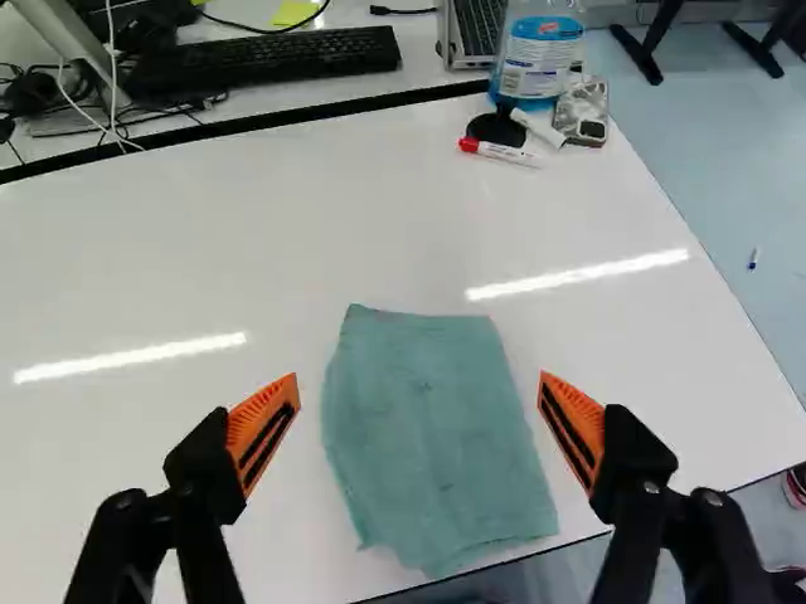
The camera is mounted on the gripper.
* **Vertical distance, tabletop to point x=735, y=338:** 0 mm.
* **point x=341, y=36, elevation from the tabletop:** 30 mm.
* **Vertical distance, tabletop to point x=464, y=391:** 19 mm.
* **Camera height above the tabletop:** 313 mm.
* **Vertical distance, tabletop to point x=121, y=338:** 0 mm.
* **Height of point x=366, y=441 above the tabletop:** 32 mm.
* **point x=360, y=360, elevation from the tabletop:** 36 mm.
